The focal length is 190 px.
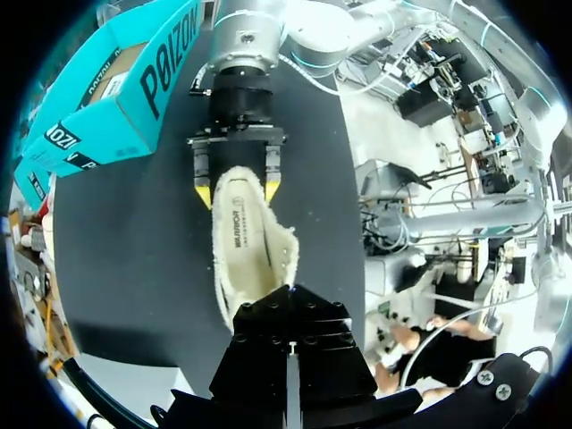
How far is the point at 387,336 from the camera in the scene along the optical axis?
120.5cm

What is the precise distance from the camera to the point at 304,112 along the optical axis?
34.6 cm

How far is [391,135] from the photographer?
1.573 metres

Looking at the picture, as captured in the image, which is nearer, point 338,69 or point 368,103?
point 338,69

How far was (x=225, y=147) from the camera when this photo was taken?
0.282 meters

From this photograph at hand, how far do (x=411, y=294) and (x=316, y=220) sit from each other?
5.793 ft

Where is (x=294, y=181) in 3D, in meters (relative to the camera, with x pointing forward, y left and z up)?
(0.322, -0.006, 0.065)

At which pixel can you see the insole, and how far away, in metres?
(243, 236), 0.248 metres

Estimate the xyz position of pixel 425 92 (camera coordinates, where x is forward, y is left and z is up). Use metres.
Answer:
(1.177, -1.325, 1.250)

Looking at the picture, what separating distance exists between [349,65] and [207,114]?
1.937 m

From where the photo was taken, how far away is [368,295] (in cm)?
123.8

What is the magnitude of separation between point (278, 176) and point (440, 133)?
11.149 ft

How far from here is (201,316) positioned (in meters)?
0.244

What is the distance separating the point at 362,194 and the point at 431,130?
228.1cm

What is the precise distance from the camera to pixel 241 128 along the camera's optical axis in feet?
0.693

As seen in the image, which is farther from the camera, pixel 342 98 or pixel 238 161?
pixel 342 98

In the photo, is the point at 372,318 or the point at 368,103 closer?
the point at 372,318

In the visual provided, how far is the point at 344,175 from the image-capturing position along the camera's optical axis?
0.365 m
